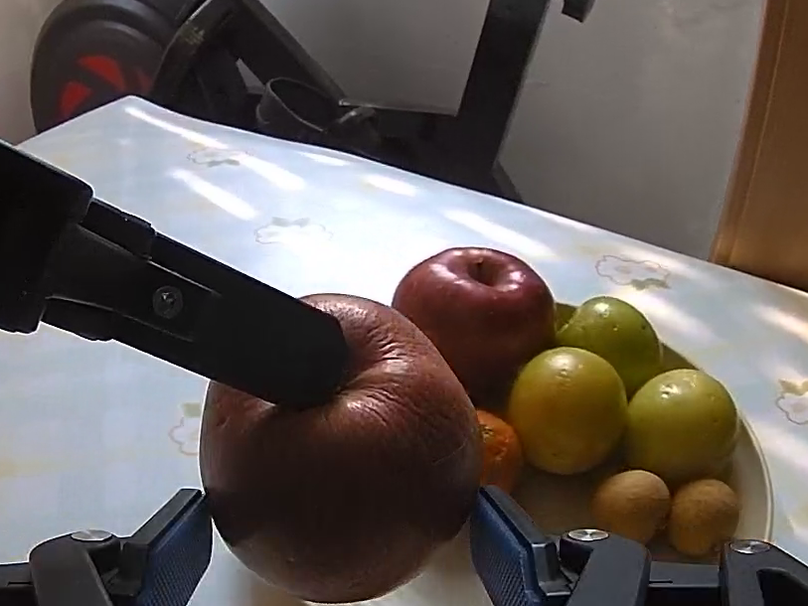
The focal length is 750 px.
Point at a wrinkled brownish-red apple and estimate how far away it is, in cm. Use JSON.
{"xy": [338, 499], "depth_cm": 11.6}
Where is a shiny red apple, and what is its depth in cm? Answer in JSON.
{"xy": [482, 306], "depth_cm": 28.5}
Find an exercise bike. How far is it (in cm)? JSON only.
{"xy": [162, 23], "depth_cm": 96.8}
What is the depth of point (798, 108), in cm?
37.3
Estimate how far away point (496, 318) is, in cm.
28.5
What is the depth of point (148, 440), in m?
0.308
